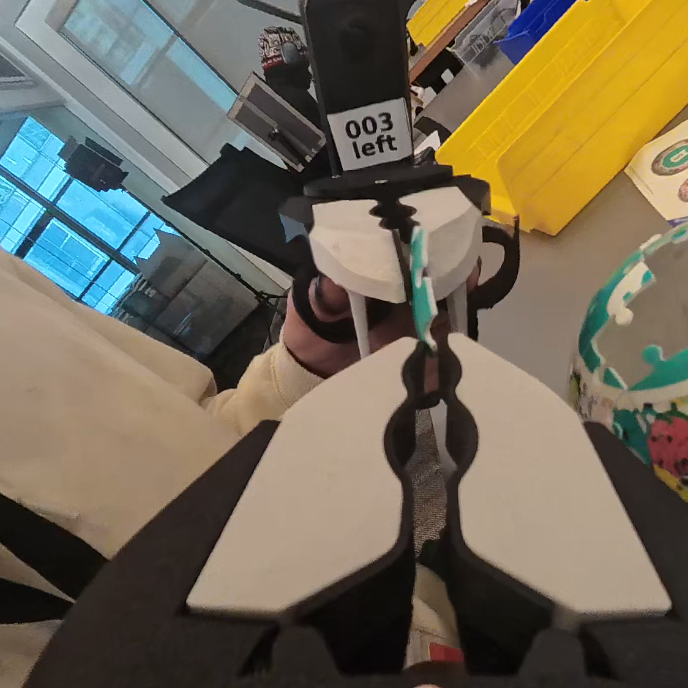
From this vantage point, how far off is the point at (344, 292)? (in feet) 0.8
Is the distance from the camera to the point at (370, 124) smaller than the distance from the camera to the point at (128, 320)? Yes.
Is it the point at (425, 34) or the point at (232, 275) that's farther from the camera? point at (232, 275)
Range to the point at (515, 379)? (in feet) 0.3
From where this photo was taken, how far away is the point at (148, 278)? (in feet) 16.2
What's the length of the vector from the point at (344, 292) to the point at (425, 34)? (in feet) 6.7
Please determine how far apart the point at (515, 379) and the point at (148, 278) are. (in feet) 16.9
